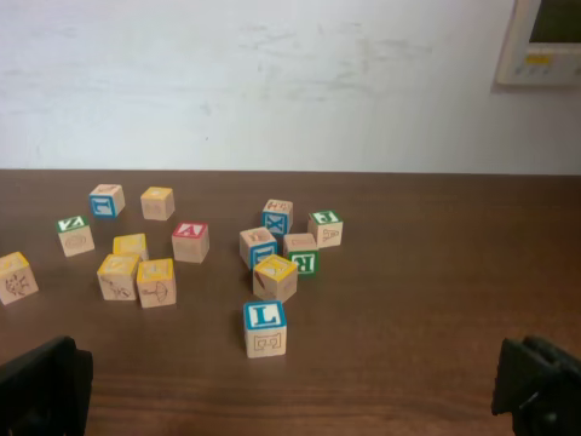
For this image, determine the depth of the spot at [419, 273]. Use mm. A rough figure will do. Roughly 411 mm.
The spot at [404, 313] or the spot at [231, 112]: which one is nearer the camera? The spot at [404, 313].
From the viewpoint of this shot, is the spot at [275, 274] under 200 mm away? No.
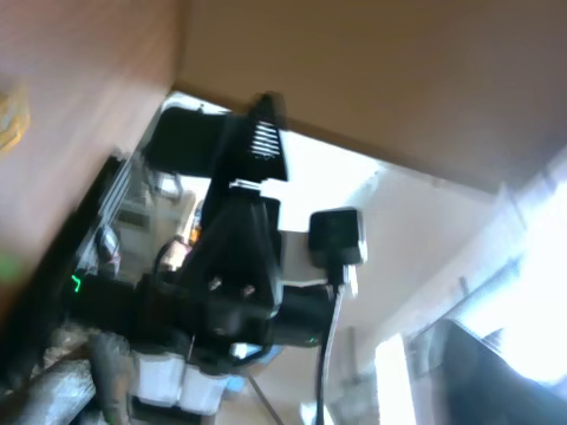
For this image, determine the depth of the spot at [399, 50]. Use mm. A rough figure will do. Roughly 644 mm.
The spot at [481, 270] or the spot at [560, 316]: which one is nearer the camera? The spot at [560, 316].
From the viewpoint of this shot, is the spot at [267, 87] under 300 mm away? No.
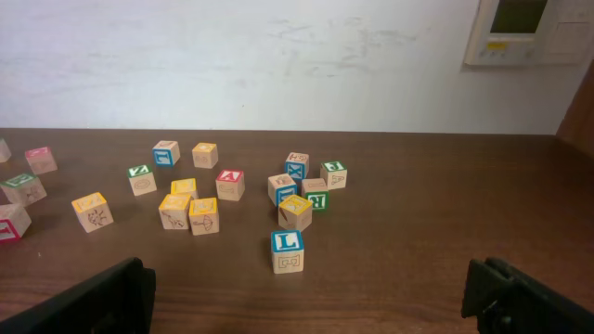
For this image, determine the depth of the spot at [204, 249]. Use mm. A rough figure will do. Roughly 335 mm.
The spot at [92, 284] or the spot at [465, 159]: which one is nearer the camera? The spot at [92, 284].
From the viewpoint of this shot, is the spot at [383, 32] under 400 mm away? No.
